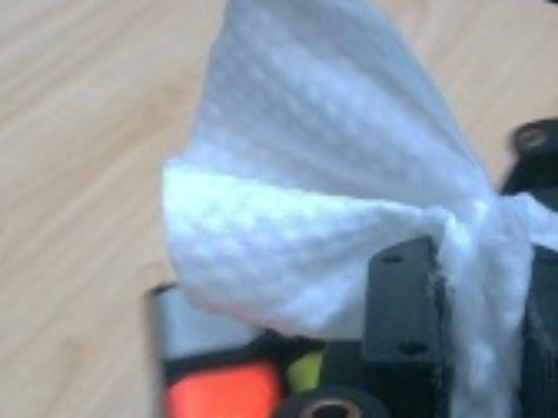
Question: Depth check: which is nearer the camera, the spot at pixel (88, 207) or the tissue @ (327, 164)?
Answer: the tissue @ (327, 164)

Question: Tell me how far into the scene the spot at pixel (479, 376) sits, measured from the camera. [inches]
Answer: about 3.3 in

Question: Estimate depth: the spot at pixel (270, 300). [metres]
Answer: about 0.112 m

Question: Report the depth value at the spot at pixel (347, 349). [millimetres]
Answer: about 86 mm

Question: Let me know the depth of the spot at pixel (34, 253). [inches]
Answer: about 11.2 in

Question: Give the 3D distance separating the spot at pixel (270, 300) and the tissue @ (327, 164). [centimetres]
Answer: about 3.2 cm

